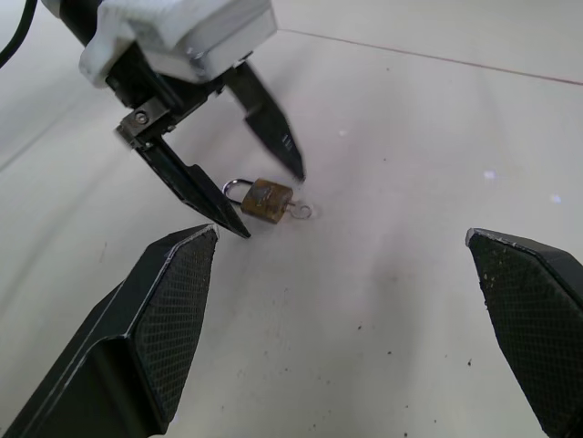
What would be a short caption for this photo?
Robot gripper reaching for a padlock
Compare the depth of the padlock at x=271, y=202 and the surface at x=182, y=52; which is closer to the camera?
The surface at x=182, y=52.
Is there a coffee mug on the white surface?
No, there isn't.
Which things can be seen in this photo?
A small brass-coloured padlock with a key in it, a black and white robot gripper, and two black gripper fingers in the foreground, all over a white surface.
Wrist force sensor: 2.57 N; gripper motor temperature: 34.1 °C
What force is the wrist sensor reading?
2.57 N
